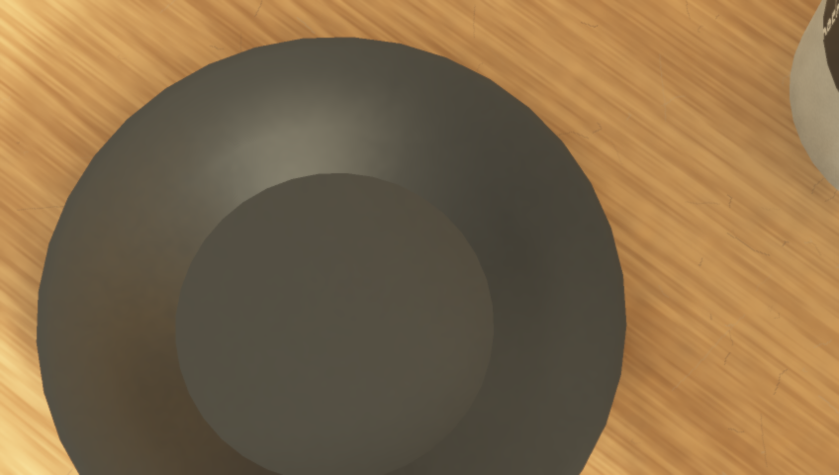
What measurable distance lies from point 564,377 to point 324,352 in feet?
0.207

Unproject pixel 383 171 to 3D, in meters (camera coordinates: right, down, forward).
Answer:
(-0.010, -0.018, 0.446)

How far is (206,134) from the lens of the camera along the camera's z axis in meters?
0.440

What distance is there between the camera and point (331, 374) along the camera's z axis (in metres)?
0.431

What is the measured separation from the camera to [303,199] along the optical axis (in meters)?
0.445

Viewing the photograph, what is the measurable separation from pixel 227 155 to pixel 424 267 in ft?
0.199

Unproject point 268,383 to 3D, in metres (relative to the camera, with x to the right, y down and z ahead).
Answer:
(-0.039, 0.038, 0.430)

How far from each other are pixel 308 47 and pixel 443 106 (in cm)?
3.9

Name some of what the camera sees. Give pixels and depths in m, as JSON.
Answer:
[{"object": "plate", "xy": [331, 278], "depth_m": 0.439}]

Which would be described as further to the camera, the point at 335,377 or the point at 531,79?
the point at 531,79

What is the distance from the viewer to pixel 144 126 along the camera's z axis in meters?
0.435

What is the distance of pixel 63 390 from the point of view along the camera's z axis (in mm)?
415

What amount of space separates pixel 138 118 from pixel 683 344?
0.155 m

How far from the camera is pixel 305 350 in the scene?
1.420 ft

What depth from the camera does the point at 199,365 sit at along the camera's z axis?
0.432 metres

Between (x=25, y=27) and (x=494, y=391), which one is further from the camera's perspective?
(x=25, y=27)

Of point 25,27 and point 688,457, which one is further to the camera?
point 25,27

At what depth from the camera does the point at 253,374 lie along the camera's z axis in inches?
16.97
